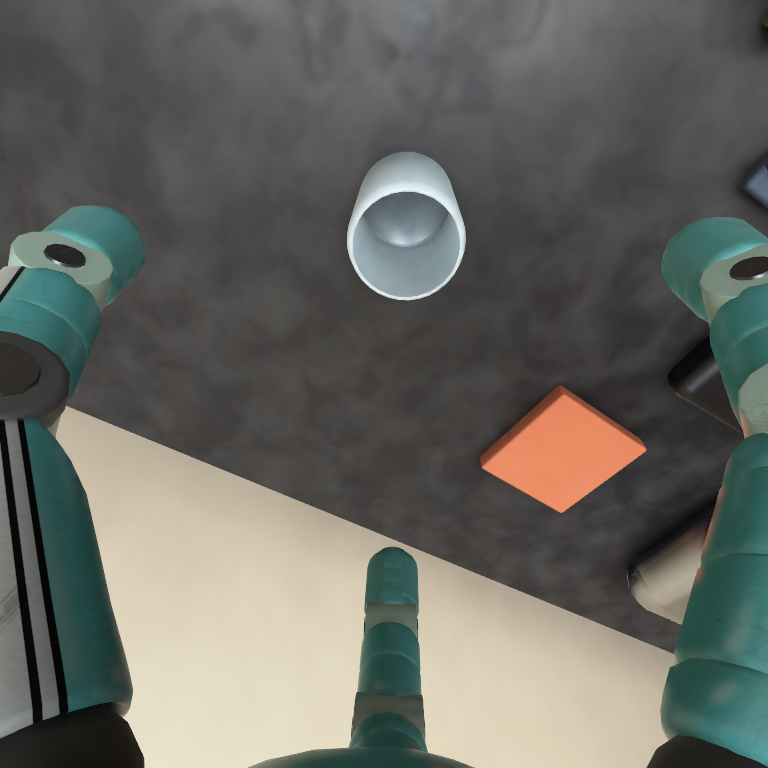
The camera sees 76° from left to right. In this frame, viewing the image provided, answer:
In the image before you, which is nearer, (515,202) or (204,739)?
(515,202)

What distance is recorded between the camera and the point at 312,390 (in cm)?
45.7

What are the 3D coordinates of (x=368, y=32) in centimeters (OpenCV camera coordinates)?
(-1.0, -21.6, 30.3)

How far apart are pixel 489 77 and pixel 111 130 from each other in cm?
25.6

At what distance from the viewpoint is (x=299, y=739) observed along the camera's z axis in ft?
1.952

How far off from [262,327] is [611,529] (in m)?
0.434

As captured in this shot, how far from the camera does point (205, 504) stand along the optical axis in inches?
29.98

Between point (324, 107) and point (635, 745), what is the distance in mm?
1077

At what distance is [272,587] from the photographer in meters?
0.719

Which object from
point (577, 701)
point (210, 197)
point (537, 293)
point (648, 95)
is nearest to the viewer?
point (648, 95)

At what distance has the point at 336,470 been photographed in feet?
1.684

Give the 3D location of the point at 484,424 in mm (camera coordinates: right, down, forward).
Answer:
(96, 39, 472)

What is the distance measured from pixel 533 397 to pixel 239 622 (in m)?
0.495

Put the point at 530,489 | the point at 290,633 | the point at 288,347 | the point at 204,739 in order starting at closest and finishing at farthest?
the point at 288,347 < the point at 530,489 < the point at 204,739 < the point at 290,633

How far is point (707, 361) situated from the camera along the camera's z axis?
0.393 metres

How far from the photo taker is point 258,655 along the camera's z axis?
2.102ft

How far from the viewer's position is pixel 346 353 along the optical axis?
433mm

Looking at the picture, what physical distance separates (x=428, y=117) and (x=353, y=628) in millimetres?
685

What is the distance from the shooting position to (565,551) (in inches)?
22.58

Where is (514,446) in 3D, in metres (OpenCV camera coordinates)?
(0.122, 0.059, 0.463)

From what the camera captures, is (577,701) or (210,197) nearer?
(210,197)

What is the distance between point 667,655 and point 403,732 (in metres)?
1.260

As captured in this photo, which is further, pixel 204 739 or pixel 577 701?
pixel 577 701
